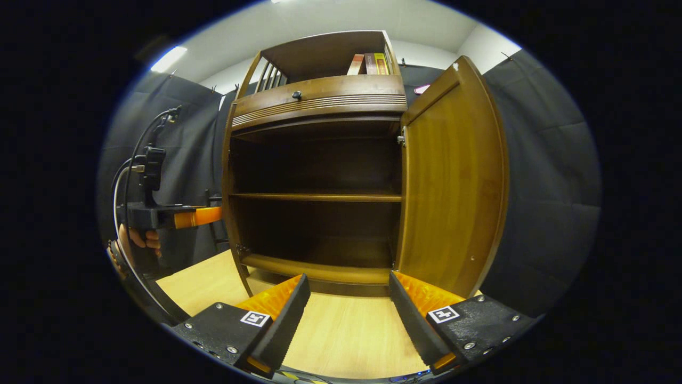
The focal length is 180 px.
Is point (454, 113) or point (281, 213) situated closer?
point (454, 113)

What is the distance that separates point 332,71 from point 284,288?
1064 millimetres

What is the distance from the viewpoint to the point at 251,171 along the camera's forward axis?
619 mm

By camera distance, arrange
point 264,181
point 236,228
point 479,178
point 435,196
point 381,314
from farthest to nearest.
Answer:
point 264,181, point 236,228, point 381,314, point 435,196, point 479,178

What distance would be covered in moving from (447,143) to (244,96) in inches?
24.74

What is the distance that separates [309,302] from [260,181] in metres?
0.58

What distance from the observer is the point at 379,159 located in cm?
74.1

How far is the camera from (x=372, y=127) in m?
0.46

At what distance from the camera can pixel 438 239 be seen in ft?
0.68

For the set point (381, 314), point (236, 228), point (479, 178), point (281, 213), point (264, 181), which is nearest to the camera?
point (479, 178)

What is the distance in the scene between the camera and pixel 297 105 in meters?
0.40

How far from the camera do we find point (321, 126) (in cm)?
44.8

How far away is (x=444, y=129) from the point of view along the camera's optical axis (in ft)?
0.59

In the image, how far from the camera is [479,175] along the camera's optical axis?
123 millimetres

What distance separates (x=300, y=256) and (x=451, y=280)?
56.9 centimetres

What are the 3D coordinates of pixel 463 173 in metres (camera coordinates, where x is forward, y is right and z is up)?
(0.153, 0.134, 0.028)

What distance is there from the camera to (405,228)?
36.7cm

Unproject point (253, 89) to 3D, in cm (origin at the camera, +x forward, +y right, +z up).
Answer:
(88.8, -65.7, 88.7)

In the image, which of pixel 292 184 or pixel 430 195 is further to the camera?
pixel 292 184

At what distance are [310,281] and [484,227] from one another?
0.64 m

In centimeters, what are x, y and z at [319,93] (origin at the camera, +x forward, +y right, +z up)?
(38.5, -6.2, 31.8)

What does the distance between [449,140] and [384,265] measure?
508 mm

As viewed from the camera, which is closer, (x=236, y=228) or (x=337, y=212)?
(x=236, y=228)
